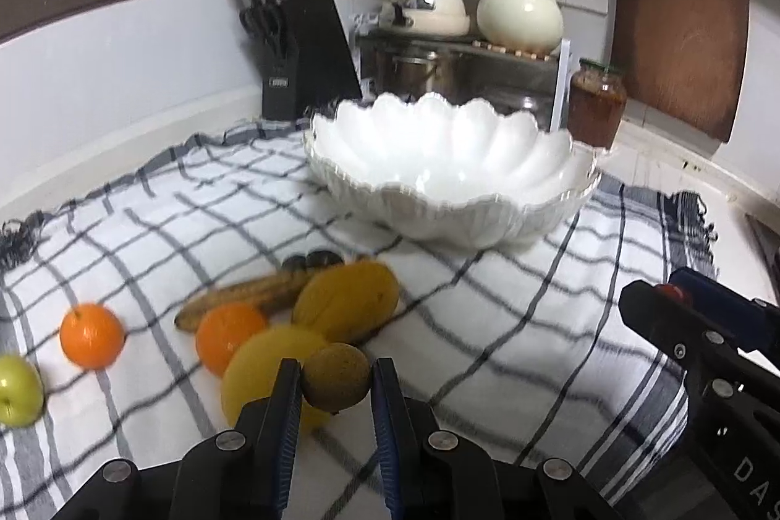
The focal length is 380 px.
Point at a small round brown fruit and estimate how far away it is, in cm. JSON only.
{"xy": [337, 385], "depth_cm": 11.2}
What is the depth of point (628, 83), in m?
0.472
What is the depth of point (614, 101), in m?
0.435
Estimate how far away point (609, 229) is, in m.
0.318
